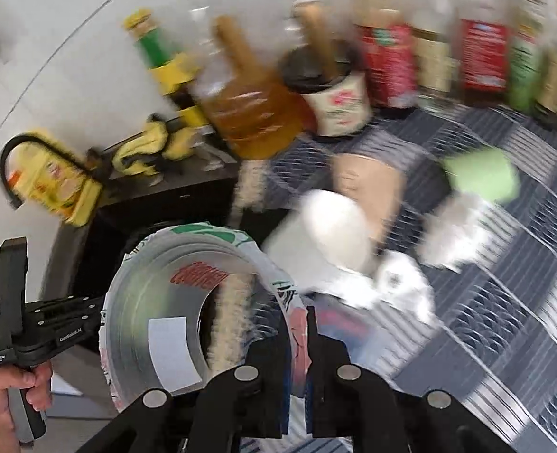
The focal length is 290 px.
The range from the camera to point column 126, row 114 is 512 mm.
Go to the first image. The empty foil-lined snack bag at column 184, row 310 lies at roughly 152 mm from the camera.
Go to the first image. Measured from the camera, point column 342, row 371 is 75 mm away.
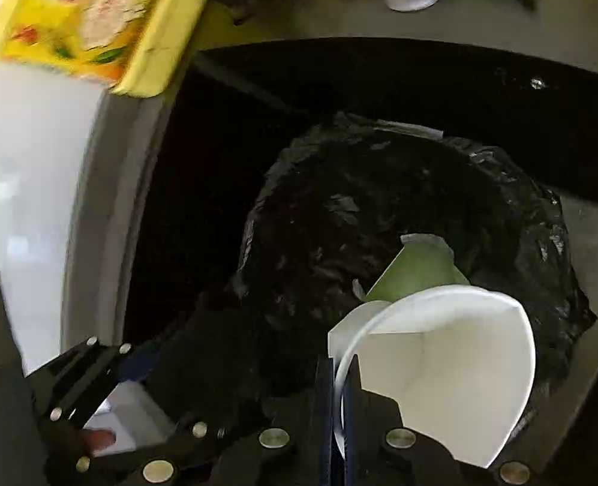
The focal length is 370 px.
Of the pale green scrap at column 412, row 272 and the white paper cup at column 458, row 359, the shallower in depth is the white paper cup.
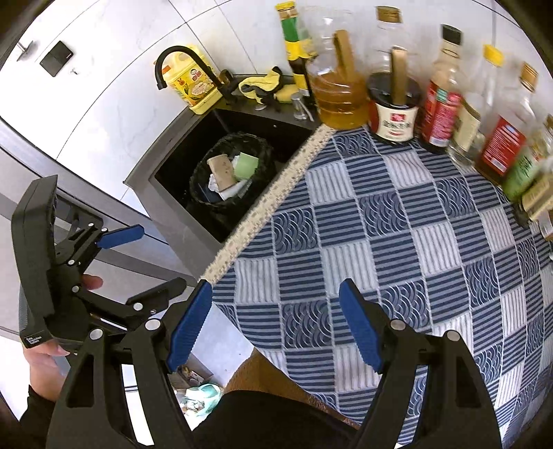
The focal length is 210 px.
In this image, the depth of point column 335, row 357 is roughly 251 mm.
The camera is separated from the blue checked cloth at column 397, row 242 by 279 mm.
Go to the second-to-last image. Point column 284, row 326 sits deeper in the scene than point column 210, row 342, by 133 mm.
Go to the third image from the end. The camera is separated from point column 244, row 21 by 274 mm.
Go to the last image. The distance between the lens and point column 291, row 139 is 496 mm.
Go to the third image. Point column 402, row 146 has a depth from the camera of 329 mm.
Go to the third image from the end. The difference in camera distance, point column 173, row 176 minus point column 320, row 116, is 153 mm.
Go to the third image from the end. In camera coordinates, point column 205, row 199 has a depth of 491 mm.
